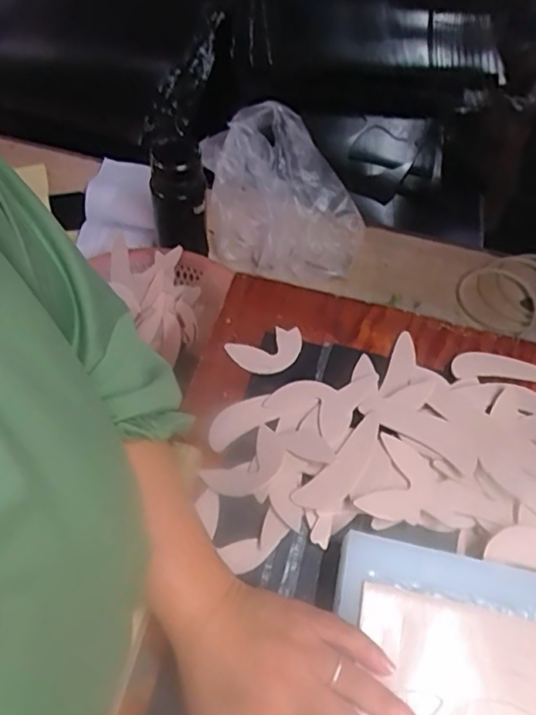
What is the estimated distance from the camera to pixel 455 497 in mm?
442

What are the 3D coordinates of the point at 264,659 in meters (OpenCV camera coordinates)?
(-0.002, 0.182, 0.345)

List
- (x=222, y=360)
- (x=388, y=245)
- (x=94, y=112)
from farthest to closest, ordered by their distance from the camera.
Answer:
(x=94, y=112), (x=388, y=245), (x=222, y=360)

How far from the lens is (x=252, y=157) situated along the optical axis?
901 mm

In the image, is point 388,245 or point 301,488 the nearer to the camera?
point 301,488

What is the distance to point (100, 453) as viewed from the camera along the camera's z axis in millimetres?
301

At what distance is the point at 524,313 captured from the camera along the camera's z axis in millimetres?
904

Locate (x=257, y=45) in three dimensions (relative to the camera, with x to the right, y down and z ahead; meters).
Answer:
(-0.026, -0.793, 1.455)

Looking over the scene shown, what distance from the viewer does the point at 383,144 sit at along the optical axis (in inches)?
51.75

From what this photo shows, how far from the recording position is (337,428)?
476 millimetres

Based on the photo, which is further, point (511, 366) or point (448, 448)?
point (511, 366)

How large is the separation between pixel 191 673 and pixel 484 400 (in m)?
0.315

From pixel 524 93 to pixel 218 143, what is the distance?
100.6 cm

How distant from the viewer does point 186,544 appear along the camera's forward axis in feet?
1.244

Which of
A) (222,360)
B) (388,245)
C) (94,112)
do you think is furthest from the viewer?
(94,112)

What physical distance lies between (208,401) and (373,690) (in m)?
0.254

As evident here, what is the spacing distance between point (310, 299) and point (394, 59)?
1193 mm

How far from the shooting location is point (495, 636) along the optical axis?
1.227 ft

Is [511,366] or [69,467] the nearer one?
[69,467]

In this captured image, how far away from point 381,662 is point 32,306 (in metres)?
0.293

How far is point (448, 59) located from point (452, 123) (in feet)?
0.514

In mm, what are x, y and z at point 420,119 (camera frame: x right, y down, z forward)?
(358, -559, 1346)

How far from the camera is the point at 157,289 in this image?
768mm
